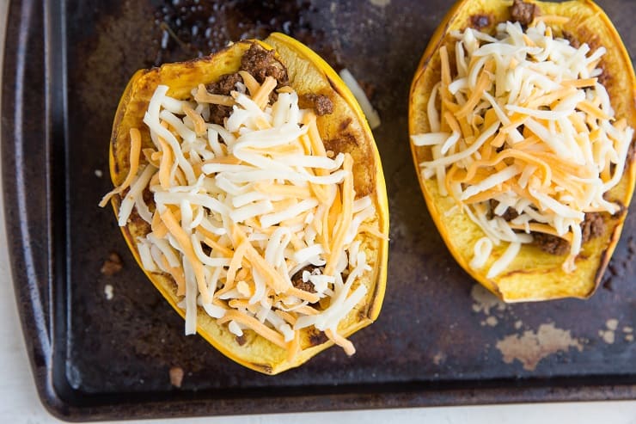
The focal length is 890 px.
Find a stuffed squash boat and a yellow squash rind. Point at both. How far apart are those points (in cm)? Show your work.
Stuffed squash boat: at (253, 199), depth ≈ 46.6 cm
Yellow squash rind: at (363, 170), depth ≈ 50.2 cm
Offset across the image ≈ 6.1 cm
Depth offset = 50.2 - 46.6 = 3.6 cm
Distance = √(offset across the image² + depth offset²) = √(6.1² + 3.6²) = 7.1 cm
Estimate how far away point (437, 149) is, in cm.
53.4
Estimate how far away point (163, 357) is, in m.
0.591
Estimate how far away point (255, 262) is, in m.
0.472
